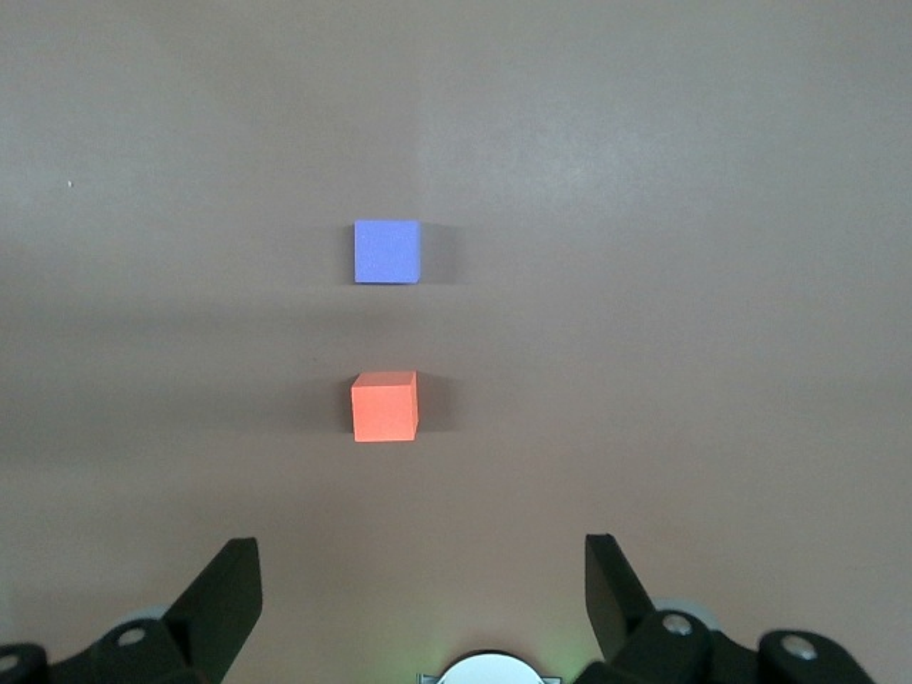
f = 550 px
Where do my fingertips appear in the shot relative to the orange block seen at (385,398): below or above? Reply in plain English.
The fingertips appear below the orange block seen at (385,398) in the shot.
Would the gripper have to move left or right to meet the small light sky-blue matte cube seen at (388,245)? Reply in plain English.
Relative to the gripper, the small light sky-blue matte cube seen at (388,245) is on the left.
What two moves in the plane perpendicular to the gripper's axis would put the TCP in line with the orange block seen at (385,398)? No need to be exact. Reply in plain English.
Aligning the claw with the orange block seen at (385,398) in the gripper's own frame takes 6 cm to the left and 4 cm down.
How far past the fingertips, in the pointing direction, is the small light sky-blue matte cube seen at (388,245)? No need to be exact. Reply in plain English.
The axial distance from the jaws to the small light sky-blue matte cube seen at (388,245) is 38 cm.
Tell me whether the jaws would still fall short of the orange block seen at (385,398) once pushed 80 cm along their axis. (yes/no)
no
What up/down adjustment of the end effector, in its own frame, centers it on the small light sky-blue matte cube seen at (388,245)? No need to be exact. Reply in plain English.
The TCP, moving up or down in the gripper's own frame to center on the small light sky-blue matte cube seen at (388,245), needs to go 11 cm up.
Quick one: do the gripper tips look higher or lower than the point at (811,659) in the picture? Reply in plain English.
The gripper tips are higher in the picture.
